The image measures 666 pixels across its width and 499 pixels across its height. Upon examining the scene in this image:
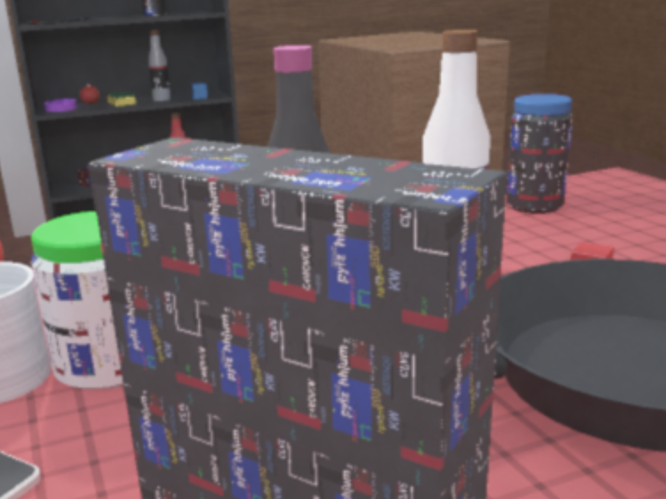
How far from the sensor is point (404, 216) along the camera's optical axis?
0.773 feet

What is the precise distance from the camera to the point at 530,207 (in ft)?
2.966

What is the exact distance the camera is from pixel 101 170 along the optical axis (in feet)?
0.996

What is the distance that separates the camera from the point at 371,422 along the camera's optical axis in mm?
271

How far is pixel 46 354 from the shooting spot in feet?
1.864

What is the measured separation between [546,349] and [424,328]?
36.8 centimetres

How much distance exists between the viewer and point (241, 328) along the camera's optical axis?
290mm

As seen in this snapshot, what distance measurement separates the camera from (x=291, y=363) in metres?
0.282

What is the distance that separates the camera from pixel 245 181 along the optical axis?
0.882 ft

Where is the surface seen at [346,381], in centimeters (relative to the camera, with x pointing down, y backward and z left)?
(4.9, -27.1, -0.5)

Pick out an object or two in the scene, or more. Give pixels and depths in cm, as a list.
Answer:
- box [312,384]: 28.0 cm
- pan [663,353]: 57.4 cm

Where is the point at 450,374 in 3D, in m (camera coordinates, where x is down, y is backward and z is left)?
(0.043, -0.253, -0.040)

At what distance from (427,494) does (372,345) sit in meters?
0.060
